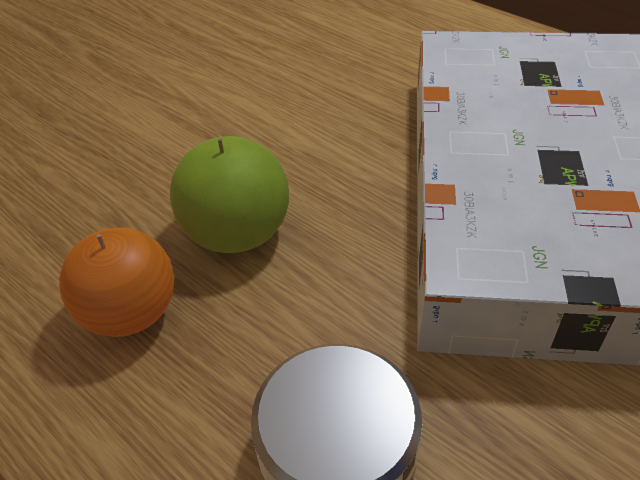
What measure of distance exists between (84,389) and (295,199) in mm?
195

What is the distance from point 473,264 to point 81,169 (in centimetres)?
32.0

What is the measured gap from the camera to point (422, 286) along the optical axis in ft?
1.19

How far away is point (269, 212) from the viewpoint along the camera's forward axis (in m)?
0.40

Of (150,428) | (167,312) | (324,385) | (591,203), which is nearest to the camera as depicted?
(324,385)

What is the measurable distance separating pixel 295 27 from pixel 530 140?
12.28 inches

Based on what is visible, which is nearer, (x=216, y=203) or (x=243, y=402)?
(x=243, y=402)

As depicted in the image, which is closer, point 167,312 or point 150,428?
point 150,428

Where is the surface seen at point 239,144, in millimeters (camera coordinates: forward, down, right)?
(407, -61, -51)

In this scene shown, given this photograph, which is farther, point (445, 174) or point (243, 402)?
point (445, 174)

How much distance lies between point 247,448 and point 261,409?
37mm

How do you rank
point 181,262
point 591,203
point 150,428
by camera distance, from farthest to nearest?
1. point 181,262
2. point 591,203
3. point 150,428

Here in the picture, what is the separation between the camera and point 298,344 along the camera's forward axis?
38.6 cm

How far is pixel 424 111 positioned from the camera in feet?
1.48

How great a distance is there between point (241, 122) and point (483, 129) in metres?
0.21

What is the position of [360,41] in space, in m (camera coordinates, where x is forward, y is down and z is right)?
(0.622, -0.192, 0.039)

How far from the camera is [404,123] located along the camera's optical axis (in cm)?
53.0

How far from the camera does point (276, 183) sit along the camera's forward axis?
0.41m

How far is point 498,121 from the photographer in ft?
1.44

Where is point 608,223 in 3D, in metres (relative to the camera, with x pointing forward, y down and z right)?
(0.370, -0.009, 0.166)

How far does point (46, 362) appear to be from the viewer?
385 millimetres

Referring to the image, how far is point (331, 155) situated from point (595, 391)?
10.08 inches

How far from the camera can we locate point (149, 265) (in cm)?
36.7
